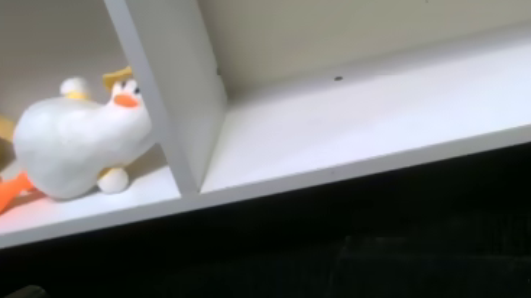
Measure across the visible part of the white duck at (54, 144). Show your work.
Physical size ~ 7.5 cm
Edge pixels: (46, 100), (66, 199)
Size in pixels = sqrt((66 - 46)**2 + (199 - 100)**2) = 101 px
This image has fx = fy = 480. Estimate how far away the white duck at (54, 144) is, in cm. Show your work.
Distance from the camera = focal length * physical size / size in pixels = 480 * 7.5 / 101 = 35.6 cm
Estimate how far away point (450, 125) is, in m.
0.322
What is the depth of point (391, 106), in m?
0.372
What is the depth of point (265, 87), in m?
0.472
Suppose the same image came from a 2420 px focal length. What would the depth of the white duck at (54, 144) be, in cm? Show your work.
Distance from the camera = focal length * physical size / size in pixels = 2420 * 7.5 / 101 = 179.7 cm
